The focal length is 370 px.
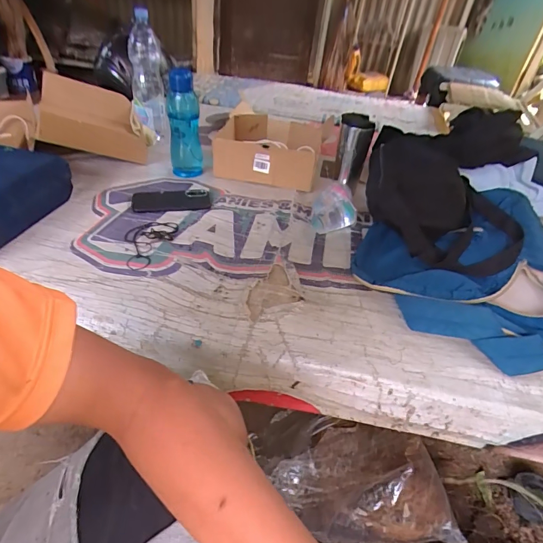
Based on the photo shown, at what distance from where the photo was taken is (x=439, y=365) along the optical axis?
0.553 meters

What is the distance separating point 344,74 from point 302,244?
85.74 inches

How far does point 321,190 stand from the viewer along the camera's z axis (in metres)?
0.908

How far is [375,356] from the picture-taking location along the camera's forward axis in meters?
0.560

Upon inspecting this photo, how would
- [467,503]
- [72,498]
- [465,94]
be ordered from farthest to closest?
[465,94] > [467,503] > [72,498]

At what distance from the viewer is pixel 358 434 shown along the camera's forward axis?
599 mm

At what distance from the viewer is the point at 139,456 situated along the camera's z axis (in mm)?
297

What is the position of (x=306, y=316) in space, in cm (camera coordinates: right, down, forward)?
(5.6, 7.3, 60.8)

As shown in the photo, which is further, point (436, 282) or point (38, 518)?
point (436, 282)

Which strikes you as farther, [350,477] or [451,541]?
[451,541]

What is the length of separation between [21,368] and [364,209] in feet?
2.634

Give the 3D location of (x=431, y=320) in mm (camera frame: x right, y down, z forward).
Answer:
(257, 78, 601)

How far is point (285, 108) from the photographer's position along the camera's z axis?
139.5cm

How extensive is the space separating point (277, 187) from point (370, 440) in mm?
599

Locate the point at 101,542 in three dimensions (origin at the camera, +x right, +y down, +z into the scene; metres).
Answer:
(-0.147, 0.233, 0.323)

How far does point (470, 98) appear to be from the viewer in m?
1.543

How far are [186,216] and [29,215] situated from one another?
285 millimetres

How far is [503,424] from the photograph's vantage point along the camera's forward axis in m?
0.524

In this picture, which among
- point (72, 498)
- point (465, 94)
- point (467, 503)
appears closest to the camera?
point (72, 498)

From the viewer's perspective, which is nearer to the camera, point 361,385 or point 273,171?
point 361,385

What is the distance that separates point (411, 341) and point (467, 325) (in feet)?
0.293

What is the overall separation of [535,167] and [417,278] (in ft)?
2.144

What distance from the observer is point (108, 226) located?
0.719 metres
